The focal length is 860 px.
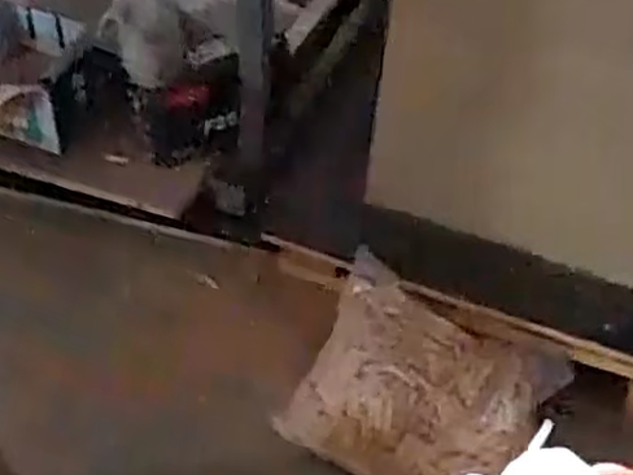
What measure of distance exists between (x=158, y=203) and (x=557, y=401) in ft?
2.052

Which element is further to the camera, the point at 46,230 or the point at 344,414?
the point at 46,230

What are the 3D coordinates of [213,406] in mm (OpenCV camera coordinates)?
(-161, 264, 1320)

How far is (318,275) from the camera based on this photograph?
1174mm

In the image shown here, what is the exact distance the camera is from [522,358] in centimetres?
109.3

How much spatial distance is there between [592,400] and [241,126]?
0.606 metres

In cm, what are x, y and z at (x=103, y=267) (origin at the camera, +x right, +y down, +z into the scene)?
(-35.9, 5.1, 142.1)

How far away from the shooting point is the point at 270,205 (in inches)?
50.76

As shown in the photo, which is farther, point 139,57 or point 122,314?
point 122,314

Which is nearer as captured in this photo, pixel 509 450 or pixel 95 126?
pixel 509 450

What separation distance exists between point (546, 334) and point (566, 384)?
0.071 m

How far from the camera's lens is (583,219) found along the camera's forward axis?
0.924 metres

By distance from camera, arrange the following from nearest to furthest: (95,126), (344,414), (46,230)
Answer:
1. (344,414)
2. (95,126)
3. (46,230)

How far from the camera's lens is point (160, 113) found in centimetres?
121.7

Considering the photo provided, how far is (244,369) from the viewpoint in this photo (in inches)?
51.38

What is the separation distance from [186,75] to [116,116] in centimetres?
12.8

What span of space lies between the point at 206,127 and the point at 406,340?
418mm

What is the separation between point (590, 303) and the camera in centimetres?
109.4

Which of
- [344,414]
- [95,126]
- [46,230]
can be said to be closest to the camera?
[344,414]

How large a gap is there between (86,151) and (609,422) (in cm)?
81.0

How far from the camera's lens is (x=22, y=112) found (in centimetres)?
117.5

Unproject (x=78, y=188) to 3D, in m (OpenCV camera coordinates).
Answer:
(-0.356, -0.072, 1.267)

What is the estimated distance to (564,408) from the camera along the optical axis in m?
1.109
